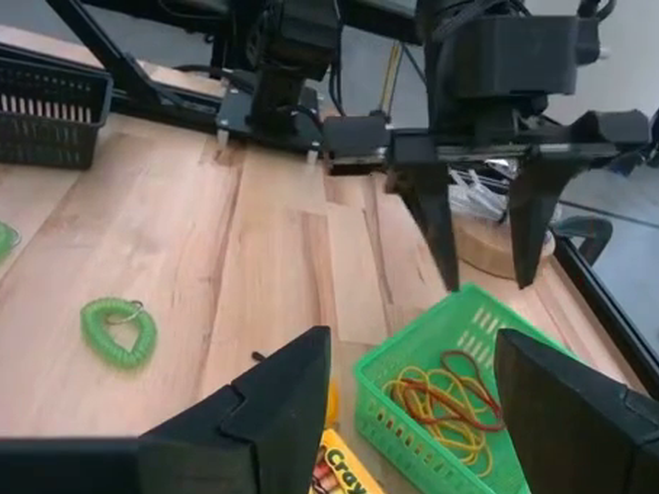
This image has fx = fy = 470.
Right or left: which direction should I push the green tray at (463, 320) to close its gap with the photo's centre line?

left

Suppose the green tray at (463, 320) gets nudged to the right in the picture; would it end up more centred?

no

